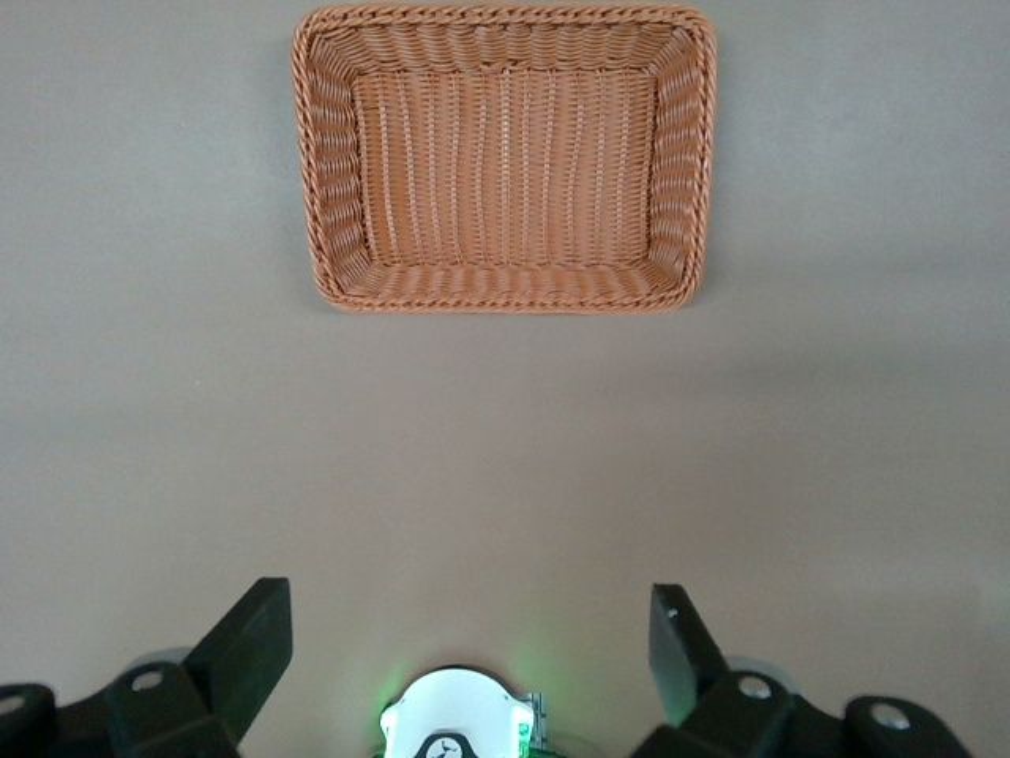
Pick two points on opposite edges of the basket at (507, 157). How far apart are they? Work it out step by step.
True size ≈ 34.1 cm
Opposite edges: (302, 158), (709, 158)
Size in the image = 709 - 302 = 407 px
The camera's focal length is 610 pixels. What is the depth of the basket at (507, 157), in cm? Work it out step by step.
Depth = focal length × true size / size in the image = 610 × 34.1 / 407 = 51.1 cm
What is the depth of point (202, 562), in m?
0.693
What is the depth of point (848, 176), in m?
0.573
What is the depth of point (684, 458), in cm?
65.4
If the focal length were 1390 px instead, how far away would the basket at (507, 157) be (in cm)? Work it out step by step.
Depth = focal length × true size / size in the image = 1390 × 34.1 / 407 = 116.5 cm
